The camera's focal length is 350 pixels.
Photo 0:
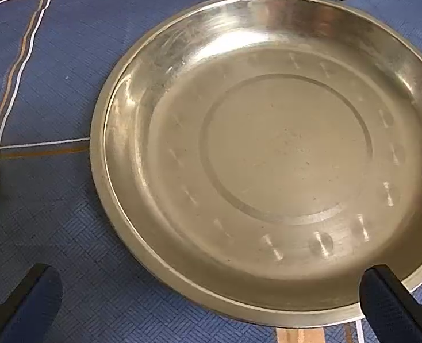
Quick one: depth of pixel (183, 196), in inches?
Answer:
8.2 inches
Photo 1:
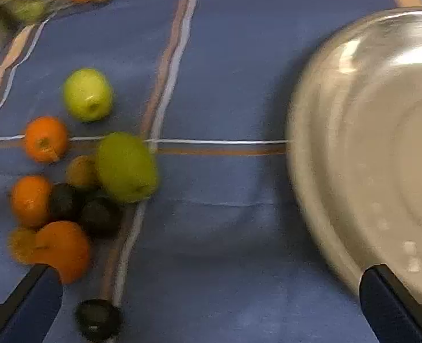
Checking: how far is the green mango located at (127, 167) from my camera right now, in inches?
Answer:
8.0 inches
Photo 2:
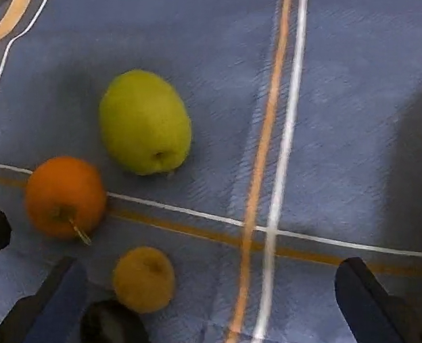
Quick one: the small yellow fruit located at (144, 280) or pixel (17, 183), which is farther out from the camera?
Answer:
pixel (17, 183)
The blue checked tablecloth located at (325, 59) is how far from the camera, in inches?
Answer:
6.7 inches
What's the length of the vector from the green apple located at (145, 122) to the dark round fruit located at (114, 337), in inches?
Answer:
3.3 inches
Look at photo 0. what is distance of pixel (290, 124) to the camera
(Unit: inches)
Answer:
9.0 inches
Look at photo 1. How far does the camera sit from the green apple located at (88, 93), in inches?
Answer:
9.7 inches
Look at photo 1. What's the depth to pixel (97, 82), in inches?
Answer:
9.9 inches
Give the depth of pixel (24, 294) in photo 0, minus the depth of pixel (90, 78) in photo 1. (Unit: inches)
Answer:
-6.7 inches
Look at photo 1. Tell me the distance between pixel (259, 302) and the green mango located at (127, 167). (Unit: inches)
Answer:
4.2 inches
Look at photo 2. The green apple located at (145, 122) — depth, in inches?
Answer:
5.3 inches
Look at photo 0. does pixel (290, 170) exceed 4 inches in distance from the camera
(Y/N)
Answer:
Y
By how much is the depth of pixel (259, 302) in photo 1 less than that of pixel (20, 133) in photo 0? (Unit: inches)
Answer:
2.5 inches
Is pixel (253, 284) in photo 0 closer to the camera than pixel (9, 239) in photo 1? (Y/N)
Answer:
Y
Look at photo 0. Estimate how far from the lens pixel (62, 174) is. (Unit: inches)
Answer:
8.7 inches
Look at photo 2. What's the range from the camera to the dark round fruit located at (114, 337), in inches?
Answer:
4.4 inches
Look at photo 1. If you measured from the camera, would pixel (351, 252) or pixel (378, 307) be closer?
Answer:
pixel (378, 307)
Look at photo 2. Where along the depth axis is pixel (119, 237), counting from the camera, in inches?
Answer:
5.9 inches
